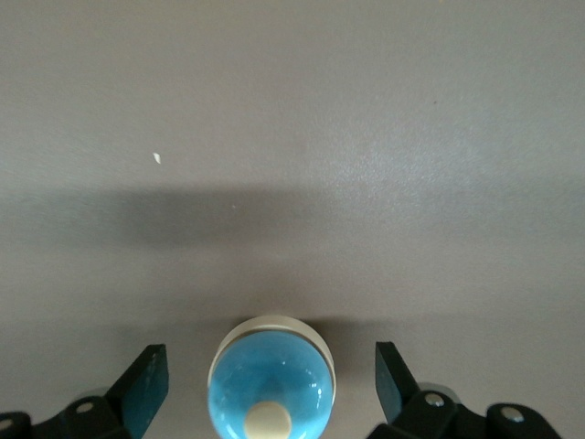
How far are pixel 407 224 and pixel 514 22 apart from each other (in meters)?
0.112

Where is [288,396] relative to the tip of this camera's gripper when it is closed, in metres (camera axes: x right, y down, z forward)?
(0.008, 0.016, -0.013)

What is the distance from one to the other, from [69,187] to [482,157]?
211 millimetres

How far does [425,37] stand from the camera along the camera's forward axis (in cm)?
17.3

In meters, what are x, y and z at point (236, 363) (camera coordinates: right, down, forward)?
(-0.026, 0.064, 0.157)

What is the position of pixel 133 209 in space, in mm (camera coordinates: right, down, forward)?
(-82, -6, 181)

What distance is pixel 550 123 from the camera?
176 mm

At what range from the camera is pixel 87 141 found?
17.8 centimetres

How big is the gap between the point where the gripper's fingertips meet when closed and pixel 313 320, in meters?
0.031

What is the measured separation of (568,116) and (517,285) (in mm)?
89

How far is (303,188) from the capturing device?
0.588 feet

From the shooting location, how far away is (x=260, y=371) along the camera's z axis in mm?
153

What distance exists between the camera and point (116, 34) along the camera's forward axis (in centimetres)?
17.4

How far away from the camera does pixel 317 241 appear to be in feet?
0.596

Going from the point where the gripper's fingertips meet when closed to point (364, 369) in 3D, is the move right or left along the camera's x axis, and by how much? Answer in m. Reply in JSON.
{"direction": "right", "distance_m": 0.048}

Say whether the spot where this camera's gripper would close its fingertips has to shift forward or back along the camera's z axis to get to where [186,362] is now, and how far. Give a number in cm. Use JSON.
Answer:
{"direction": "forward", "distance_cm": 2.4}

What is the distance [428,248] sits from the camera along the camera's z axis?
0.181 metres

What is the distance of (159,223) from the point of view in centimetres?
18.1

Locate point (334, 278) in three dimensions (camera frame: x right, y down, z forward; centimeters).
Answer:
(2.0, 3.0, 18.3)

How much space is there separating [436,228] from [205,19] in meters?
0.156

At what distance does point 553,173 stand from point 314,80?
0.130 metres

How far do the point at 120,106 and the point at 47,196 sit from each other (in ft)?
0.197

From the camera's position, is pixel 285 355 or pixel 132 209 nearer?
pixel 285 355

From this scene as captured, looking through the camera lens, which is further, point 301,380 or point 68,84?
point 68,84

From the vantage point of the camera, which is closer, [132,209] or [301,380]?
[301,380]
